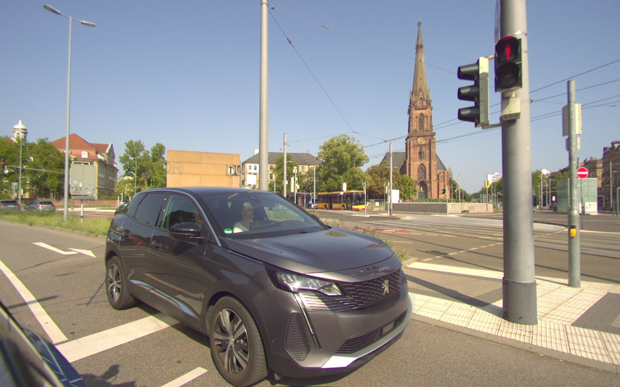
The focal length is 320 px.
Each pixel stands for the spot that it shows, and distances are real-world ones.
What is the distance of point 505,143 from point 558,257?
649cm

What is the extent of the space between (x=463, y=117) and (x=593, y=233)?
16240mm

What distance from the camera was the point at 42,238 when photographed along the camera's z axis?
12.7 m

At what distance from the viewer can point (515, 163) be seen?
3.72m

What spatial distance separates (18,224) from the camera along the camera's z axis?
19.8m

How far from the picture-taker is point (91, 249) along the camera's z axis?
31.9ft

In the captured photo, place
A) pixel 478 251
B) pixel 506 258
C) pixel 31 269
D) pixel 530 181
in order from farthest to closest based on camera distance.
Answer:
pixel 478 251, pixel 506 258, pixel 31 269, pixel 530 181

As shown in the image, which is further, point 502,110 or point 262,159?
point 262,159

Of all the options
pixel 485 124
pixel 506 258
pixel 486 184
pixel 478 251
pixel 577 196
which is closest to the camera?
pixel 485 124

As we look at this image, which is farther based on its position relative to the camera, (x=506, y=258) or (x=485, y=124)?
(x=506, y=258)

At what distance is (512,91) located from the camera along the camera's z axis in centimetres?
358

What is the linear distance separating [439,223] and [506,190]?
20.5 m

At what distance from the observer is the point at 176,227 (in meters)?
4.16

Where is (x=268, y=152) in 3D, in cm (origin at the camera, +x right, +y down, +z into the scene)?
(-105, -110, 921)

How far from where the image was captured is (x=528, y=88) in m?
3.73

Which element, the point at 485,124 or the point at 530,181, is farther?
the point at 485,124

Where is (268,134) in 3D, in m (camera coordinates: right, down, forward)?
(-1.05, -1.59, 9.16)

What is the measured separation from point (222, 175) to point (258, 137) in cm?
3508

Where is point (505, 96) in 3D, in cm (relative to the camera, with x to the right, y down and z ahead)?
(240, -111, 387)

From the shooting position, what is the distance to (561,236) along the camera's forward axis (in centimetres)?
1372

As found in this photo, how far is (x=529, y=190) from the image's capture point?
3.61 m

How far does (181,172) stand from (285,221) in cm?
3986

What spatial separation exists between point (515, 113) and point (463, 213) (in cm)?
4294
